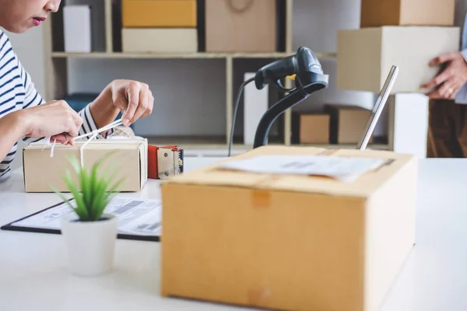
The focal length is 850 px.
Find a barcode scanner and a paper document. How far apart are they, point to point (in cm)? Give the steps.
Barcode scanner: at (295, 94), depth ≈ 187.2 cm
Paper document: at (307, 165), depth ≈ 131.9 cm
Difference across the image ≈ 15.2 cm
Depth difference = 187.2 - 131.9 = 55.3 cm
Distance = √(difference across the image² + depth difference²) = √(15.2² + 55.3²) = 57.4 cm
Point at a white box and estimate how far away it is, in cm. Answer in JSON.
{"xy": [389, 51], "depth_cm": 305.7}
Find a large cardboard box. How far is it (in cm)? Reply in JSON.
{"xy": [91, 153], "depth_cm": 182.8}
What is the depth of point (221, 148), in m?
3.577
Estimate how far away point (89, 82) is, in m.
3.908
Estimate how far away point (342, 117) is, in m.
3.503
